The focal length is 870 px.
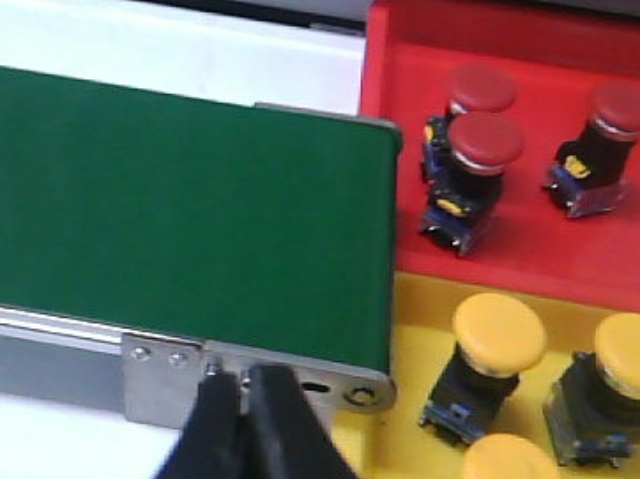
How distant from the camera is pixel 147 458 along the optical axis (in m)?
0.39

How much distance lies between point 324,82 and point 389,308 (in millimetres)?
249

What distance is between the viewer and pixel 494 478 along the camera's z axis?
32.9 centimetres

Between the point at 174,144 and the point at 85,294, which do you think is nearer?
the point at 85,294

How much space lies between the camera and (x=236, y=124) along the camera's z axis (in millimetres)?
440

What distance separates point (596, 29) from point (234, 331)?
1.211 feet

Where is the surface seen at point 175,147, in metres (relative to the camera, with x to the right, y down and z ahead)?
(-0.071, -0.045, 0.424)

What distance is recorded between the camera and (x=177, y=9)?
62.0 cm

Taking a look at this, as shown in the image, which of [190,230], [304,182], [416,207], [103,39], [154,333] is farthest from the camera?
[103,39]

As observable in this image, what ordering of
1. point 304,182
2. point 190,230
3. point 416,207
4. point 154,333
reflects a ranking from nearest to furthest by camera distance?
1. point 154,333
2. point 190,230
3. point 304,182
4. point 416,207

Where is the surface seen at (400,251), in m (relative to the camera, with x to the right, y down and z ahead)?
(0.041, 0.006, 0.457)

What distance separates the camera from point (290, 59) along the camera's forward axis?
0.60 metres

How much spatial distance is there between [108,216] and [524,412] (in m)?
0.22

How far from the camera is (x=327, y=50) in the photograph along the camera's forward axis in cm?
61.3

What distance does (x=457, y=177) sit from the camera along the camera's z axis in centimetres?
46.6

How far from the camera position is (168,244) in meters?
0.38

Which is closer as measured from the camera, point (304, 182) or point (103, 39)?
point (304, 182)

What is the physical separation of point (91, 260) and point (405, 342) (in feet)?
0.56

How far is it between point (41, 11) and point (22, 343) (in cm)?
28.1

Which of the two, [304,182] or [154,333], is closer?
[154,333]

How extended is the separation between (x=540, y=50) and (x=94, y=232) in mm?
364

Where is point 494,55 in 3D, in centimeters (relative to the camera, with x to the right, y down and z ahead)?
(12.1, -12.9, 61.9)

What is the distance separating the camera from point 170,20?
61.1cm
